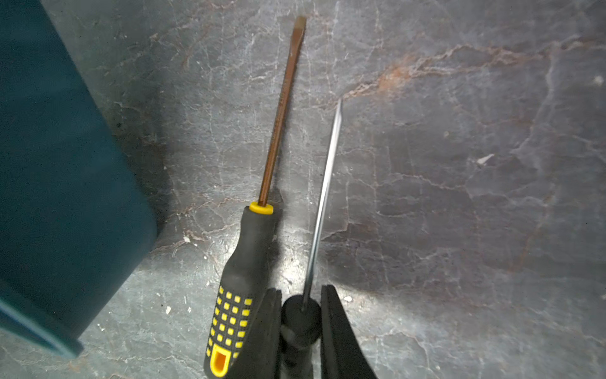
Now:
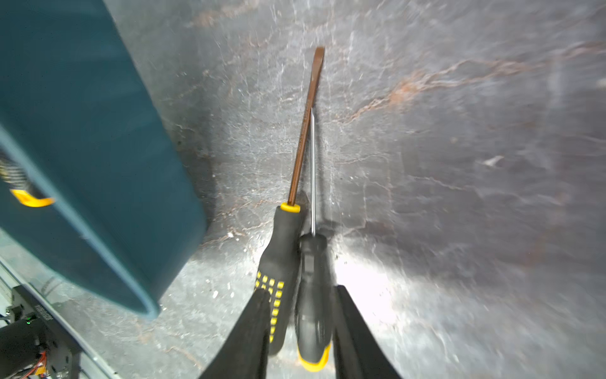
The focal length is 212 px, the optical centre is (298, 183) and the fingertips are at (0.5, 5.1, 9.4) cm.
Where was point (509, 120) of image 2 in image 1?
[503, 116]
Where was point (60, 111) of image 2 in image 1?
out of view
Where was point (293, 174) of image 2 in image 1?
[265, 168]
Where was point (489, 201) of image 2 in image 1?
[479, 203]
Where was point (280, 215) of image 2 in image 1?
[249, 217]
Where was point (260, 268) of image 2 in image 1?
[223, 283]
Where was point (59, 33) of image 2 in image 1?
out of view
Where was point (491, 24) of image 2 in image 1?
[491, 6]
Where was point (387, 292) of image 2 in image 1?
[369, 301]
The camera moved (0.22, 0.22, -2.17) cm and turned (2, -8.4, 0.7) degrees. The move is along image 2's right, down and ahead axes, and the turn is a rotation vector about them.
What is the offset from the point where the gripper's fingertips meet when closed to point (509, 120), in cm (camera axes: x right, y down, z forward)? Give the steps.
In image 1: (503, 116)
Lens distortion: small
With the camera's turn undone = (503, 116) rotated by (-2, 8.4, -0.7) degrees = (569, 110)
Parallax in x = 569 - 509 = 60 px
Pixels from centre = 569 - 298 = 271 px
Depth = (focal length * move right - pixels from centre * move ahead) / parallax = (212 * 0.22 - 271 * (-2.17)) / 60 = (46.64 - (-588.07)) / 60 = 634.71 / 60 = 10.6 cm
Right of the camera: about 10.6 cm
Down from the camera: about -2.9 cm
From the fingertips = (right, down, depth) - fingertips = (10.6, -2.9, 10.6) - (0.5, 5.1, 9.4) = (10.1, -8.0, 1.2) cm
Between the fingers? no
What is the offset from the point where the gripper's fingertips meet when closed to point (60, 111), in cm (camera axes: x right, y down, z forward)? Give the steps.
In image 1: out of view, so can't triangulate
Estimated depth: about 8.2 cm
Right of the camera: about -9.2 cm
Down from the camera: about -2.6 cm
From the fingertips = (right, down, depth) - fingertips = (-9.2, -2.6, 8.2) - (0.5, 5.1, 9.4) = (-9.7, -7.7, -1.2) cm
Between the fingers? no
